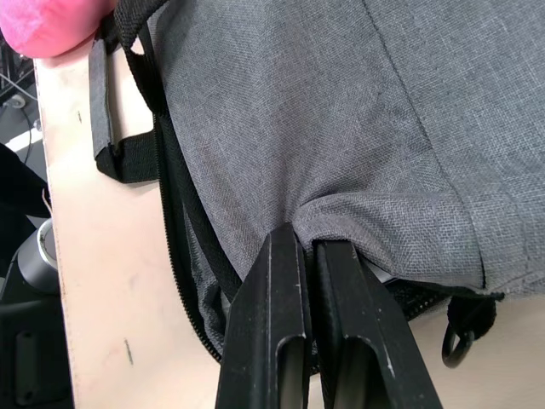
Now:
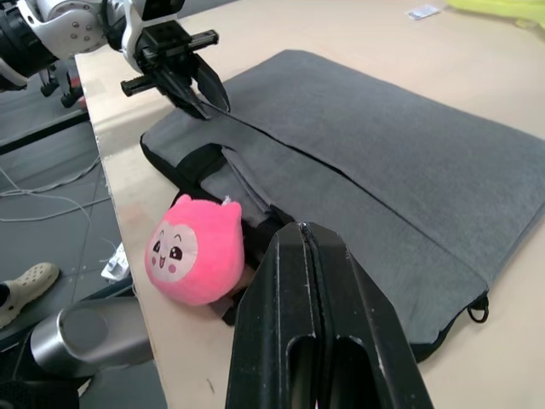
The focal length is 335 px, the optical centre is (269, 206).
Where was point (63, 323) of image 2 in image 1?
[44, 237]
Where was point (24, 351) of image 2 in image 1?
[11, 268]
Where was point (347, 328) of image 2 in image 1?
on the gripper
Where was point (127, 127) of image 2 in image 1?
out of view
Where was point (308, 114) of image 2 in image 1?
out of view
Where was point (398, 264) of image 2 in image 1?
[447, 86]
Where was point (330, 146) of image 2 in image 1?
out of view
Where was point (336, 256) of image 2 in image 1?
on the gripper
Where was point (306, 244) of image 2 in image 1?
on the gripper
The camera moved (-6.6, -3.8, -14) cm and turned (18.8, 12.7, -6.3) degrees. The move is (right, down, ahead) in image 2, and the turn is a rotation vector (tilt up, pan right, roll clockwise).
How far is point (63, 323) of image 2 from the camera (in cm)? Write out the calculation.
In image 1: (44, 237)
Lens distortion: small
Without the rotation = (44, 237) rotated by (-18.8, -12.7, 6.3) degrees = (-124, 338)
Disparity in x = -124 - 63 = -187 px
Pixels from centre = -124 - 269 = -393 px
Depth = (focal length × move right - pixels from centre × move ahead) / disparity = (335 × (-6.6) - (-393) × (-14)) / (-187) = (-2211 - 5502) / (-187) = -7713 / (-187) = 41.2 cm
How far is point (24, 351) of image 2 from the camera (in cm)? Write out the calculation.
In image 1: (11, 268)
Lens distortion: small
Without the rotation = (11, 268) rotated by (-18.8, -12.7, 6.3) degrees = (-200, 381)
Disparity in x = -200 - 24 = -224 px
Pixels from centre = -200 - 269 = -469 px
Depth = (focal length × move right - pixels from centre × move ahead) / disparity = (335 × (-6.6) - (-469) × (-14)) / (-224) = (-2211 - 6566) / (-224) = -8777 / (-224) = 39.2 cm
